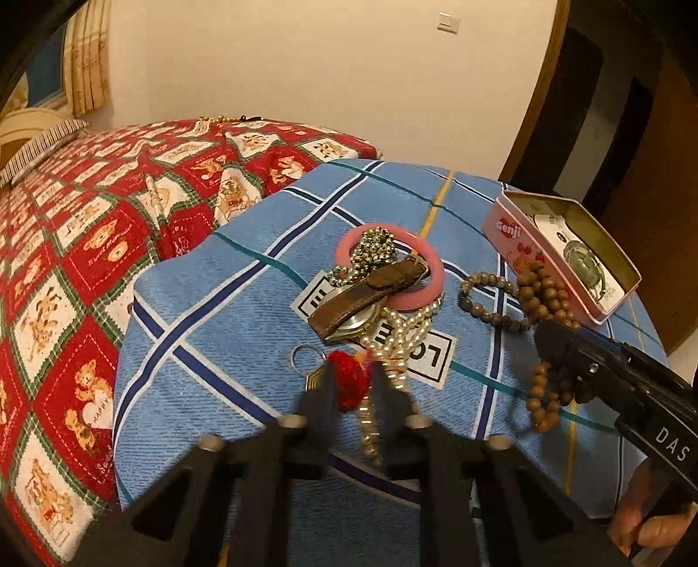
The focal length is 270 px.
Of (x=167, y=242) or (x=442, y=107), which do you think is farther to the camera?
(x=442, y=107)

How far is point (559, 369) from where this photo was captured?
0.353ft

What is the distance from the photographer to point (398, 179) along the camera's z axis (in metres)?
0.256

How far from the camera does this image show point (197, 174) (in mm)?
235

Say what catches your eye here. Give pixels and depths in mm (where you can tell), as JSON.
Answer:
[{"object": "pink bangle", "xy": [419, 297]}, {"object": "blue plaid cloth", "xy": [227, 305], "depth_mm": 128}, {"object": "red tassel charm", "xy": [347, 380], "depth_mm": 116}, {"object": "grey bead bracelet", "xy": [484, 301]}, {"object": "key ring", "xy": [306, 358]}, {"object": "red bear quilt", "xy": [87, 210]}]

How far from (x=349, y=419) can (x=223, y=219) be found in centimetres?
18.7

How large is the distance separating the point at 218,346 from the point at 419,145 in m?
1.328

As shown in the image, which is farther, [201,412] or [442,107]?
[442,107]

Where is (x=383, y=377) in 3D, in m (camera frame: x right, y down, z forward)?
(0.013, 0.032, 0.109)

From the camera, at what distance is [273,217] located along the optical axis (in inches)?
7.34

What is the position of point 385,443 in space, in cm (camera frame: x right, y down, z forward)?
(1.0, 4.4, 7.4)

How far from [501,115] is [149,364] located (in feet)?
4.554

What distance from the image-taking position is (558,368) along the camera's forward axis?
0.354 ft

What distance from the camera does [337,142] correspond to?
0.373m

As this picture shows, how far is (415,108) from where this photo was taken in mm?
983

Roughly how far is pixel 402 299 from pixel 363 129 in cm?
129.4

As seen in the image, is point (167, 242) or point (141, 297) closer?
point (141, 297)

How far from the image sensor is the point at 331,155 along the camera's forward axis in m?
0.331
